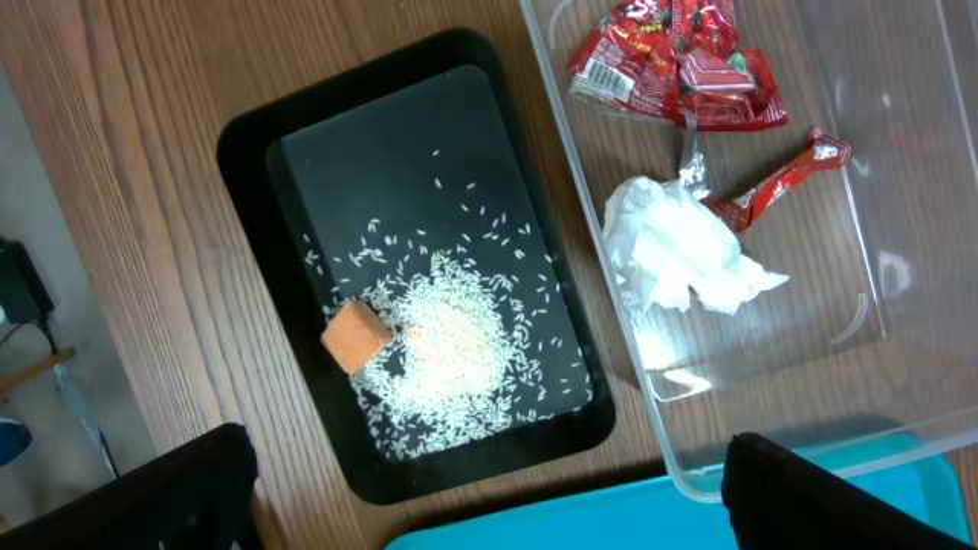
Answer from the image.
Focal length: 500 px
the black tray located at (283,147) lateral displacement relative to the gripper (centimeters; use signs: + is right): -14.2
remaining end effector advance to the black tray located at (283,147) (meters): 0.273
